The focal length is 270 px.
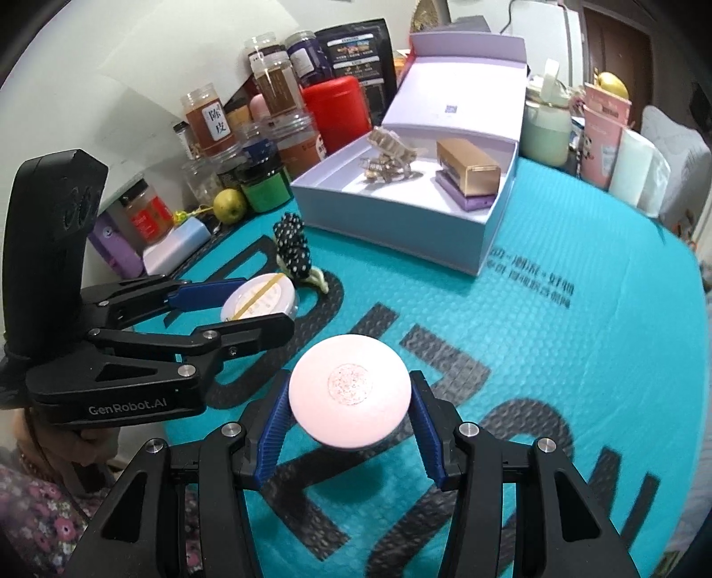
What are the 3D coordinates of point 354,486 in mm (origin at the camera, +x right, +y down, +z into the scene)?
(2, 116, 146)

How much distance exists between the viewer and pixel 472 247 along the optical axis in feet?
0.686

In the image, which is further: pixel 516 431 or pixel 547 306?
pixel 547 306

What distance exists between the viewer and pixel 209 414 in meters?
0.196

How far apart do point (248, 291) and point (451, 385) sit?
0.150 meters

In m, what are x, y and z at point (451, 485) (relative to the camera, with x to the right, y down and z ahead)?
(0.029, 0.052, 0.062)

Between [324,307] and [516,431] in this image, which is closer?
[516,431]

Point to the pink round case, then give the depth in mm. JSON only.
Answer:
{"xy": [349, 391], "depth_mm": 102}

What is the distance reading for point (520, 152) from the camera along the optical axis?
1.158ft

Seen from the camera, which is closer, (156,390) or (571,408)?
(156,390)

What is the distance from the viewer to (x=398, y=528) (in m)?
0.123

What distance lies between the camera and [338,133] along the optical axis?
382 mm

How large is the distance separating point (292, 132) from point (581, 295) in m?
0.412

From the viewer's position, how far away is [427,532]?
0.117 metres

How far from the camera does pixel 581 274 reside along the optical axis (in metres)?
0.198

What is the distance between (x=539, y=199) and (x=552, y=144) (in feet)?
0.485

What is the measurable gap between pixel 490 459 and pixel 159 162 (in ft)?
1.887

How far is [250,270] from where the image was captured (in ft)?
0.988
